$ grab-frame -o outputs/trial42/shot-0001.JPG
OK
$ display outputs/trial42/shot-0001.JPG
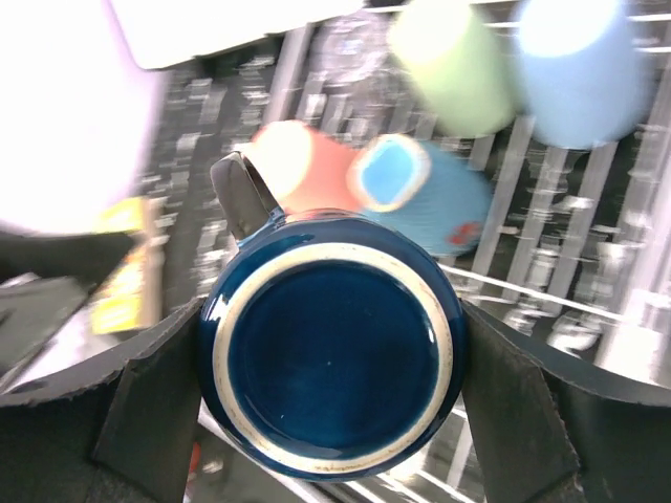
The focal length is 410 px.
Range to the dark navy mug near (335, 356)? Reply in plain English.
From the lens, the dark navy mug near (335, 356) is about 4.7 inches away.

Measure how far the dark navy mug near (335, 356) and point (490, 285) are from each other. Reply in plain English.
Between the dark navy mug near (335, 356) and point (490, 285), the distance is 10.5 inches.

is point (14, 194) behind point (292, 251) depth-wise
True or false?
true

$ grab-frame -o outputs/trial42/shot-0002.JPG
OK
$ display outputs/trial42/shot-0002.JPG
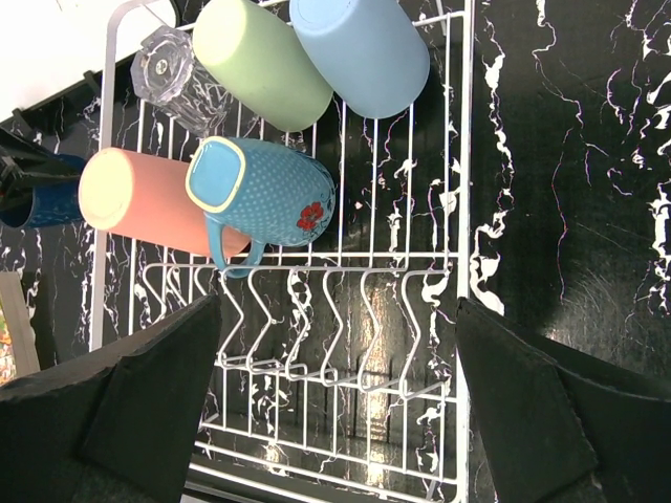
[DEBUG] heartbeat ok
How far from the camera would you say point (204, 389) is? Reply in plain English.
Relative to the camera, point (204, 389) sits at a depth of 5.2 inches.

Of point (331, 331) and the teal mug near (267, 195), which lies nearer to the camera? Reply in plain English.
Between point (331, 331) and the teal mug near (267, 195), the one more in the foreground is the teal mug near (267, 195).

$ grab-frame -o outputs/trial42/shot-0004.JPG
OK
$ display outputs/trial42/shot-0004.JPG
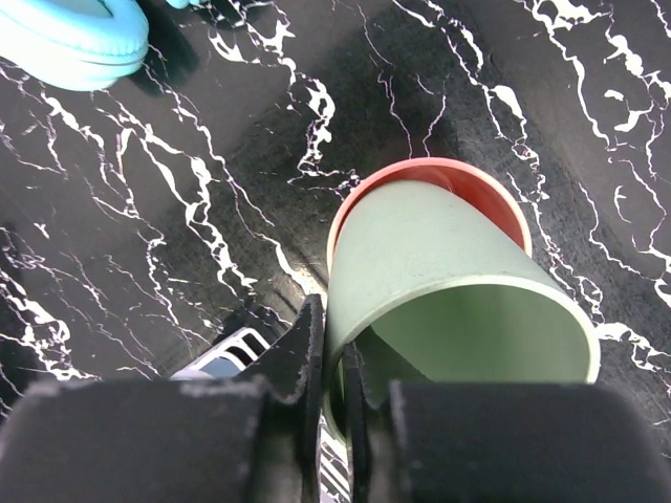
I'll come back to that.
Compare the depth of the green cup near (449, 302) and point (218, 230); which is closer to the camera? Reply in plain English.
In the depth comparison of the green cup near (449, 302) and point (218, 230), the closer one is the green cup near (449, 302).

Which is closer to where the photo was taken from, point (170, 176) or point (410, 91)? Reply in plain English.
Checking point (170, 176) against point (410, 91), the one with less depth is point (410, 91).

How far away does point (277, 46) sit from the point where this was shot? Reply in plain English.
Point (277, 46) appears at a camera distance of 11.0 inches.

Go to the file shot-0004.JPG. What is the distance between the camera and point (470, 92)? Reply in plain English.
In camera coordinates, point (470, 92) has a depth of 10.7 inches.

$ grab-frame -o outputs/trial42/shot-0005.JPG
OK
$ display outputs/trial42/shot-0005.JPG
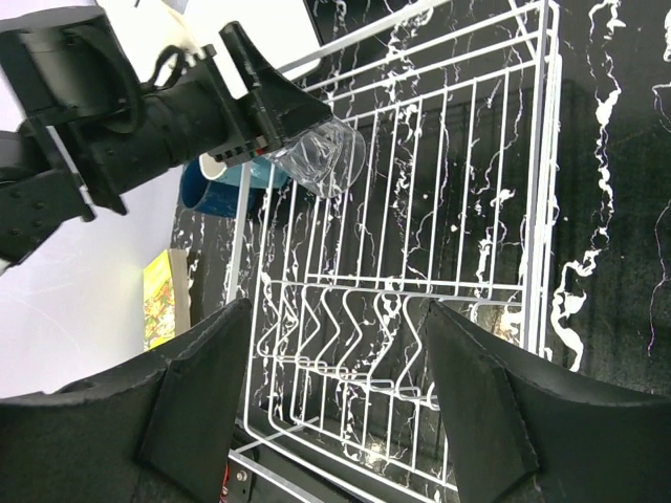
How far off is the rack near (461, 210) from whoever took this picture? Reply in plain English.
The rack near (461, 210) appears at a camera distance of 15.5 inches.

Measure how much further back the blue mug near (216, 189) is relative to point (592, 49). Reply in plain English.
Behind point (592, 49), at a greater camera distance, sits the blue mug near (216, 189), by 9.2 inches.

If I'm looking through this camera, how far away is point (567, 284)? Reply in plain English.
From where the picture was taken, point (567, 284) is about 12.7 inches away.

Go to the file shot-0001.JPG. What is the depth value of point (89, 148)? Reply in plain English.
Point (89, 148) has a depth from the camera of 25.8 inches.

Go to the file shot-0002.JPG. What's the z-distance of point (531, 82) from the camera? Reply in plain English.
Along the camera's viewing axis, point (531, 82) is 12.5 inches out.

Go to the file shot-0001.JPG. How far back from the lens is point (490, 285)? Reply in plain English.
The z-distance from the camera to point (490, 285) is 13.9 inches.

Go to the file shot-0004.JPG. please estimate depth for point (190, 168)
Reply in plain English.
The camera sees point (190, 168) at a depth of 12.4 inches.

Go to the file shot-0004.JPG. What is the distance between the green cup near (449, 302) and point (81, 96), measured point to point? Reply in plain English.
The straight-line distance between the green cup near (449, 302) and point (81, 96) is 12.3 inches.

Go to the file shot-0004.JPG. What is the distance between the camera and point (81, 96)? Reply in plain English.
The distance between the camera and point (81, 96) comes out to 12.2 inches.

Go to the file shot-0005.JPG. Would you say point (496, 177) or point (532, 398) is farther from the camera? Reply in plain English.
In terms of distance to the camera, between point (496, 177) and point (532, 398) the larger belongs to point (496, 177).

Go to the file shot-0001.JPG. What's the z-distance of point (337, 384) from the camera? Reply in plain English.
From where the picture was taken, point (337, 384) is about 4.7 inches away.

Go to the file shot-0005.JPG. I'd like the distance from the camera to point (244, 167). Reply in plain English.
Point (244, 167) is at a depth of 19.0 inches.

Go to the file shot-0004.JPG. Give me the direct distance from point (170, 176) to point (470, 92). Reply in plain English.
The distance of point (170, 176) from point (470, 92) is about 9.0 inches.

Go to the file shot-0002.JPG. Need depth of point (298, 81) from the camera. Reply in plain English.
Point (298, 81) sits 12.3 inches from the camera.

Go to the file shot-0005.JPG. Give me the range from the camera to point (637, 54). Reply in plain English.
Point (637, 54) sits 12.3 inches from the camera.

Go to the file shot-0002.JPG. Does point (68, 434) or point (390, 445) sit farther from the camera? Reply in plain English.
Comparing how far point (68, 434) and point (390, 445) are from the camera, the farther is point (390, 445).

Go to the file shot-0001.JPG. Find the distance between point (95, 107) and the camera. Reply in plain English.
The distance between the camera and point (95, 107) comes out to 25.4 inches.

